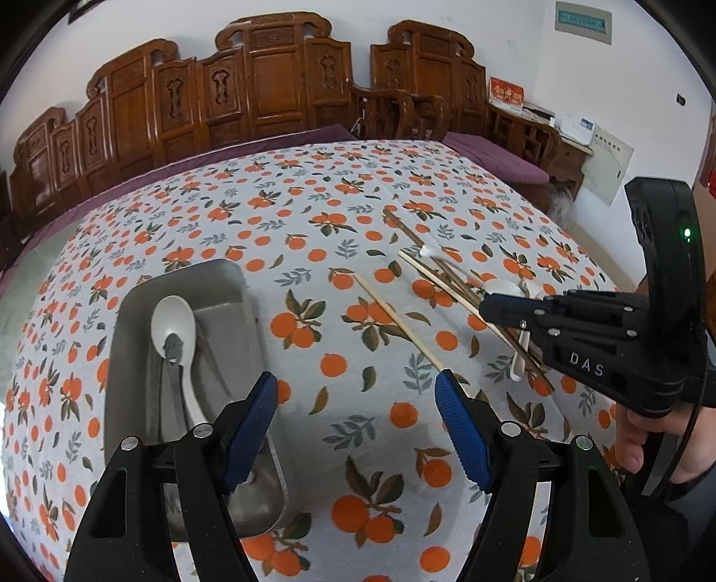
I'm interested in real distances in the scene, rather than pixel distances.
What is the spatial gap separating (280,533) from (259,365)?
13.0cm

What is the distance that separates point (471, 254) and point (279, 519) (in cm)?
32.9

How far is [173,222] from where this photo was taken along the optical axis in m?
0.35

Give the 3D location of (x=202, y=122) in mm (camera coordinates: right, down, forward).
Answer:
(-676, -796, 865)

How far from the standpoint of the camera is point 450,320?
25.0 centimetres

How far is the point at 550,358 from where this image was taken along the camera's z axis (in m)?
0.12

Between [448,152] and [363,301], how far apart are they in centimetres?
55.7

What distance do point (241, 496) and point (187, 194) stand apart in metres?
0.50

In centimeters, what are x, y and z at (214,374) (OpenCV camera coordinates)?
(-11.8, 5.7, 19.9)

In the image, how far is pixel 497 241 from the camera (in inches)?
13.45

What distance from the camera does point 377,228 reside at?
1.118 ft

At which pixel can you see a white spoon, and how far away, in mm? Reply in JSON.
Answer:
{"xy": [174, 327], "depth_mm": 206}

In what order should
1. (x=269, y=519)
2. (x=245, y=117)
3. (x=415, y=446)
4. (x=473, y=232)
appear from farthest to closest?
(x=245, y=117) > (x=473, y=232) > (x=415, y=446) > (x=269, y=519)

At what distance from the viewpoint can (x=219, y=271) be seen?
0.22 meters

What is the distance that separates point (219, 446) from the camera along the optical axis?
6.9 cm

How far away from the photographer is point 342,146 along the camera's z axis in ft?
1.89

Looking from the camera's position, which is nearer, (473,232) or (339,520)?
(339,520)

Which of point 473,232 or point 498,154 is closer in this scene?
point 473,232
